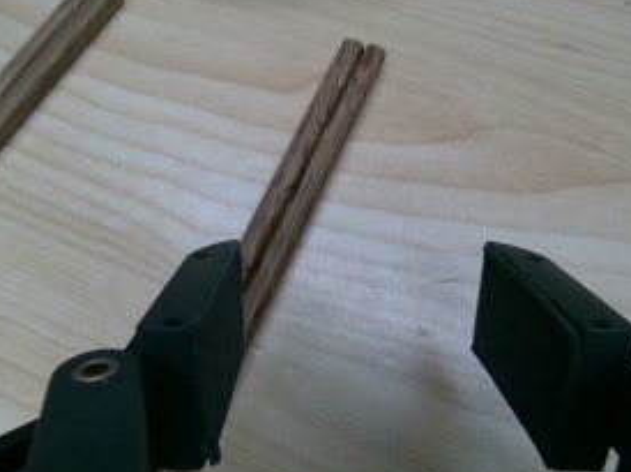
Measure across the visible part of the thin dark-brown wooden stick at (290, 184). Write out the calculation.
True size ≈ 1.3 cm
Endpoints: (274, 177), (316, 197)
Size in the image = √((316 − 274)² + (197 − 177)²) = 47 px
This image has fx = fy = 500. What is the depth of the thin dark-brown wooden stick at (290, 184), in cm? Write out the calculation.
Distance = focal length × true size ÷ size in the image = 500 × 1.3 ÷ 47 = 13.8 cm
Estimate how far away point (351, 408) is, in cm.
11.6
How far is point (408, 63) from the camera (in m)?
0.162
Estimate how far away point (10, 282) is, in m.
0.129
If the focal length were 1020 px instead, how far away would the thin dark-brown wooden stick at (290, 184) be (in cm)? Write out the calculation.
Distance = focal length × true size ÷ size in the image = 1020 × 1.3 ÷ 47 = 28.2 cm
